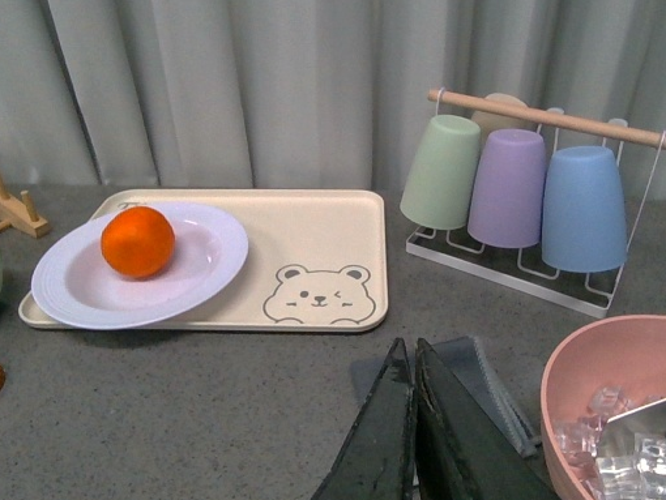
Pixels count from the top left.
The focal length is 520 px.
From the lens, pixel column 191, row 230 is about 65.3 cm away.
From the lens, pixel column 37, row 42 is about 67.5 cm away.
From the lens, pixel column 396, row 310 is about 54.6 cm away.
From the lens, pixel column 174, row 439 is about 42.5 cm away.
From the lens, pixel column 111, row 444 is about 42.4 cm away.
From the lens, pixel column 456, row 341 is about 47.8 cm away.
